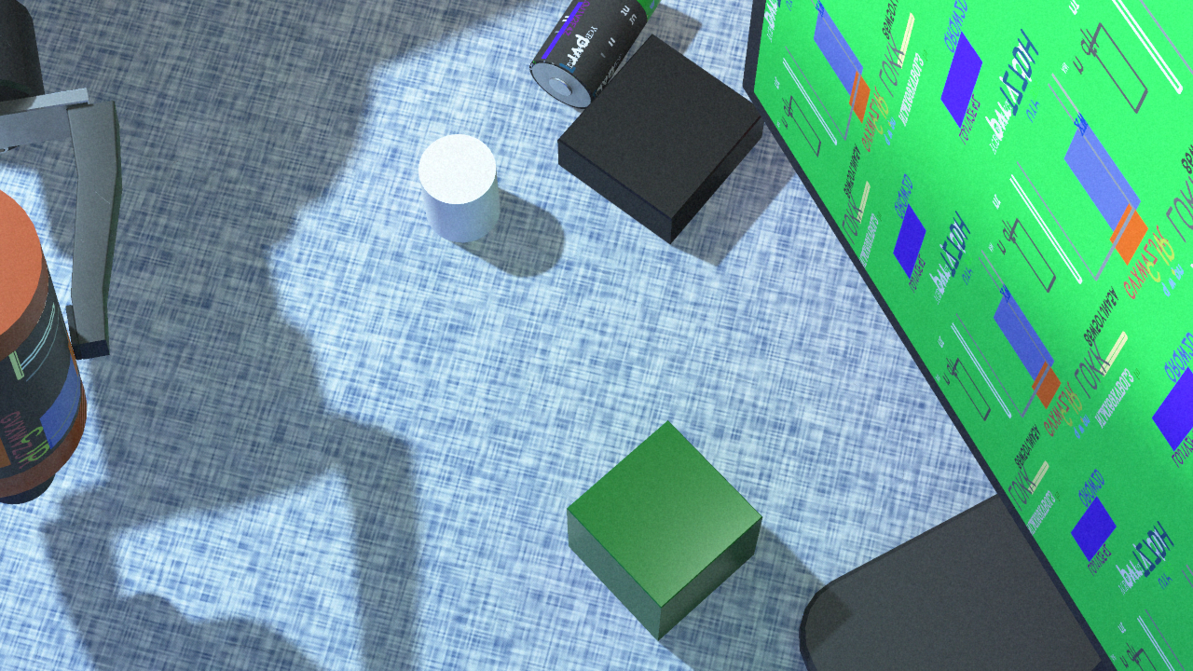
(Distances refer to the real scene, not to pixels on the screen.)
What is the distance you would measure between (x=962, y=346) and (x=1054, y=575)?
9.5 centimetres

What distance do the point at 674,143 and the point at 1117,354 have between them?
0.32 meters

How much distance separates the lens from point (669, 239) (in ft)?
3.07

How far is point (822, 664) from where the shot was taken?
0.86 m

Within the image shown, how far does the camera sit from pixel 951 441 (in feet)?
2.98

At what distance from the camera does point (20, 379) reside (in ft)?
2.30

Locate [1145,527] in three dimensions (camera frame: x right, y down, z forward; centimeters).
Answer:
(17.4, 6.1, 69.0)

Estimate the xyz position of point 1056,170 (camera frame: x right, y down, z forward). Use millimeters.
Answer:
(132, -48, 627)

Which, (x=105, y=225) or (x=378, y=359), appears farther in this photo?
(x=378, y=359)

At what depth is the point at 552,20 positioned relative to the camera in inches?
38.64

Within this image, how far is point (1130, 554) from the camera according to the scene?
0.71 m

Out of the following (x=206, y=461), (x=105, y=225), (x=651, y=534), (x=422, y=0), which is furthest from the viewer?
(x=422, y=0)

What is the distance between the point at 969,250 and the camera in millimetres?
722

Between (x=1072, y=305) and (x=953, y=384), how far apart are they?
143 mm

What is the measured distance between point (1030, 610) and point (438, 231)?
0.968 feet

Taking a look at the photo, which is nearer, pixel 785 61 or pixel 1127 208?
pixel 1127 208

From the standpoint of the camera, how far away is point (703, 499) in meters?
0.84
